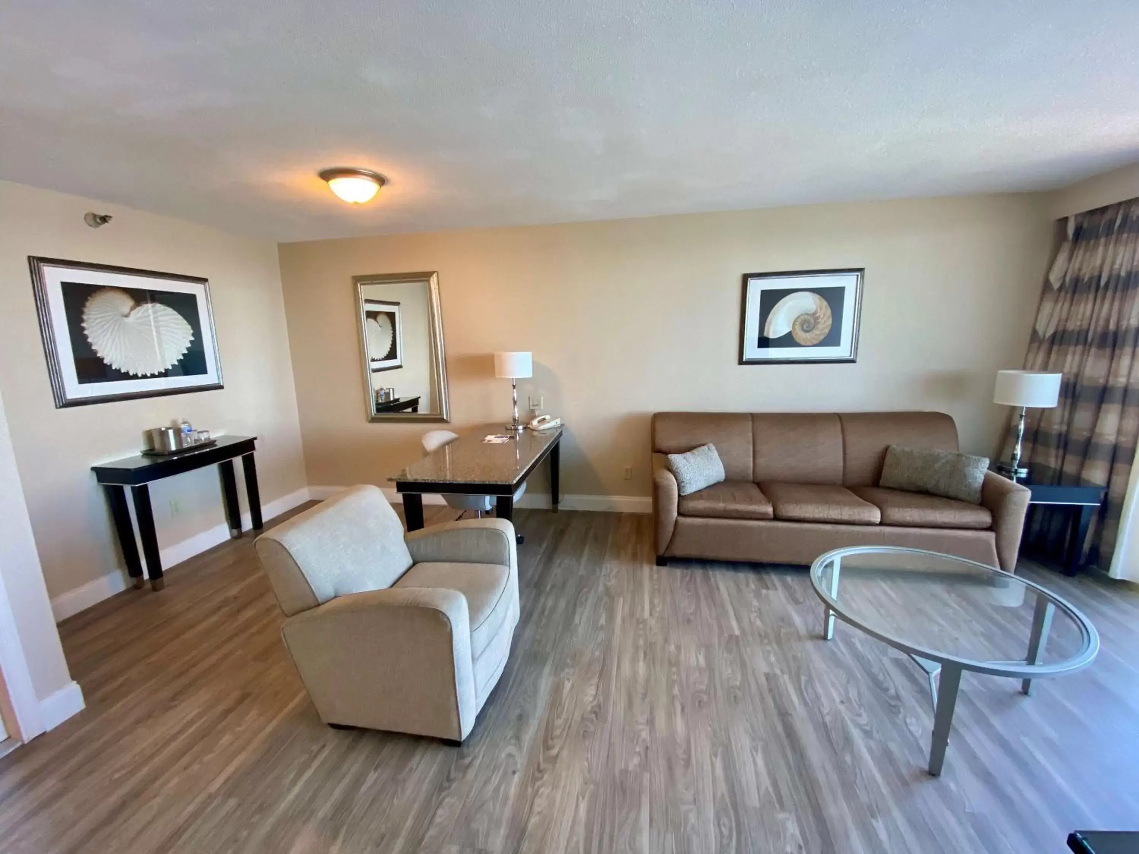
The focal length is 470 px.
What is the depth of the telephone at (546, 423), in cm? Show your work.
Edges: (527, 425), (561, 419)
Physical span parallel to the image plane: about 27.8 cm
Span in pixels = sqrt((561 - 527)^2 + (425 - 419)^2) = 35 px
Depth = focal length * physical span / span in pixels = 470 * 27.8 / 35 = 373.3 cm
